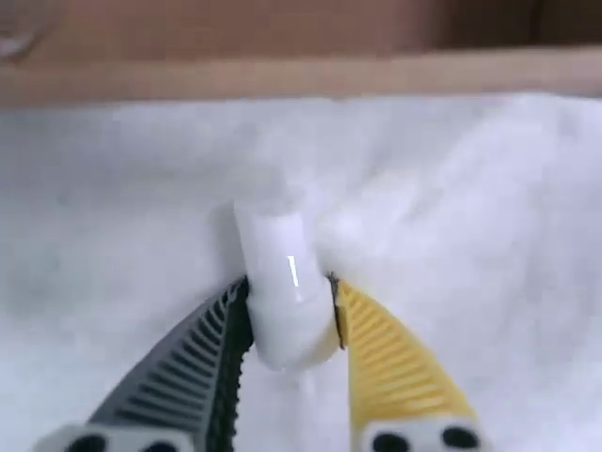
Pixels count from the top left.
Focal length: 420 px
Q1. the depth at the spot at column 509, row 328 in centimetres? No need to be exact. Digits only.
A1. 16

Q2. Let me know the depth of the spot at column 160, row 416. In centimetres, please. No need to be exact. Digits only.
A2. 8

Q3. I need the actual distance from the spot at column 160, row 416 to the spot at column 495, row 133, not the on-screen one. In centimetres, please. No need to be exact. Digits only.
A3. 12

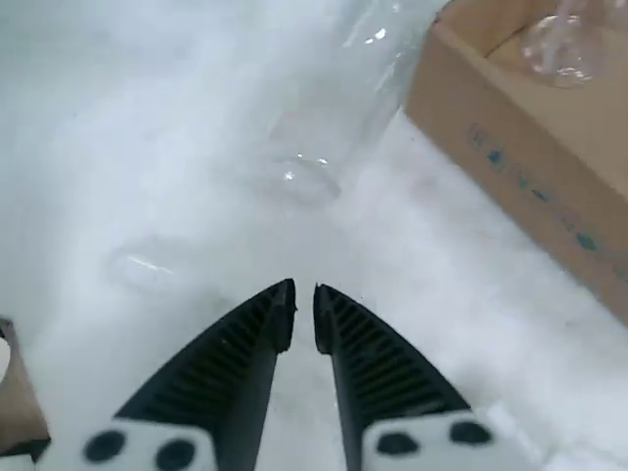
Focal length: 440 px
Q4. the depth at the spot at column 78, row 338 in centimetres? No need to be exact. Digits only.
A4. 17

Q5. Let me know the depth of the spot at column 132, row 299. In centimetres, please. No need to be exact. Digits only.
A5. 18

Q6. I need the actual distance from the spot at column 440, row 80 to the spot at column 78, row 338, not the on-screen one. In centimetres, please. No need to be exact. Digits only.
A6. 17

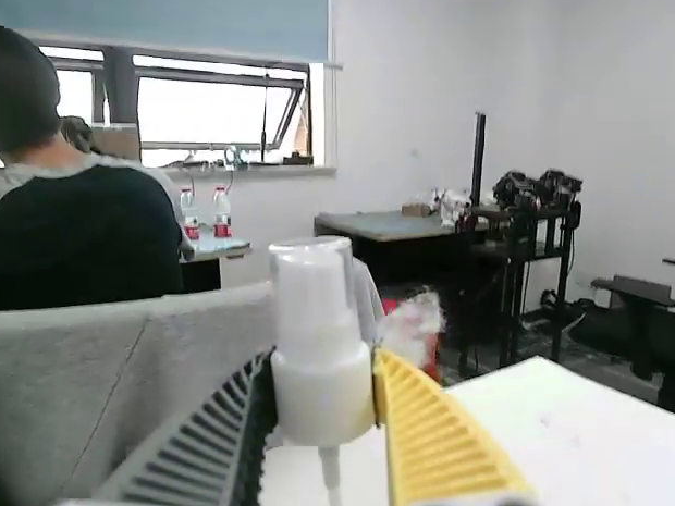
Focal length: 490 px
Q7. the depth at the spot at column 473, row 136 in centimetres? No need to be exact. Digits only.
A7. 313

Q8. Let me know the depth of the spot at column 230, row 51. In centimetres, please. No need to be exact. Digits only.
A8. 243

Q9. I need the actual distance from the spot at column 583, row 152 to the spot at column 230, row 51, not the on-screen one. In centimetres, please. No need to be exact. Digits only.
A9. 197

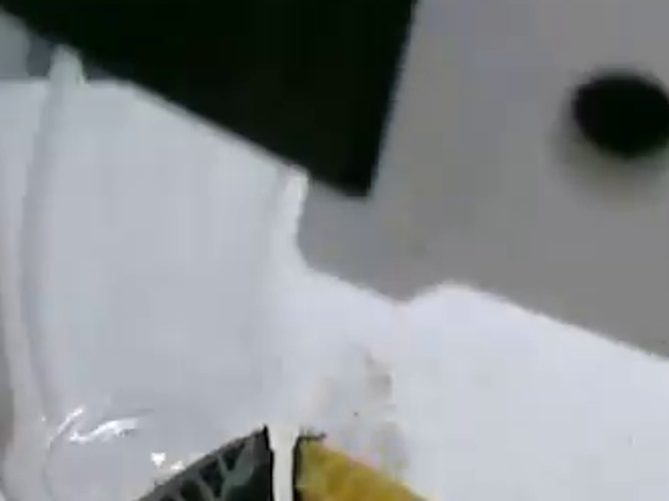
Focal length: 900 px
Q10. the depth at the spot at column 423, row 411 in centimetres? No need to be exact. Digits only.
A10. 37

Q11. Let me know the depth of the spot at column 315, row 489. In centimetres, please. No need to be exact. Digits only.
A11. 12

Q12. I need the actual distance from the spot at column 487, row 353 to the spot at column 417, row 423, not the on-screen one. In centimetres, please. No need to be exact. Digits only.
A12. 7

